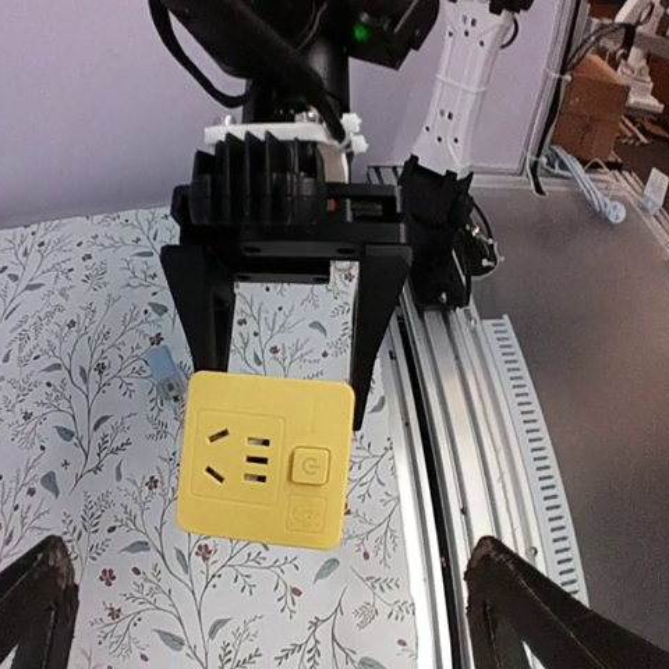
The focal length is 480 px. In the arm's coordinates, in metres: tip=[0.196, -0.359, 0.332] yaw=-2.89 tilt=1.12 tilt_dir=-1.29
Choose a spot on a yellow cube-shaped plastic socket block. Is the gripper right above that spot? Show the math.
Yellow cube-shaped plastic socket block: at (265, 456)
Spot straight below the gripper: (294, 634)
Gap right in the image ≈ -0.005 m
Gap up in the image ≈ 0.048 m
Image right, in the arm's axes = (cos(yaw), sin(yaw)) = (cos(-2.89), sin(-2.89)) = (-0.969, -0.249)
Image up, in the arm's axes = (-sin(yaw), cos(yaw)) = (0.249, -0.969)
Move = gap right × image right + gap up × image up = -0.005 × (-0.969, -0.249) + 0.048 × (0.249, -0.969) = (0.017, -0.045) m
Target = tip + move = (0.196, -0.359) + (0.017, -0.045) = (0.213, -0.404) m
Distance to move = √(0.017² + (-0.045)²) = 0.048 m
Lined up (within 0.02 m)? 0.048 ≥ 0.02, so no
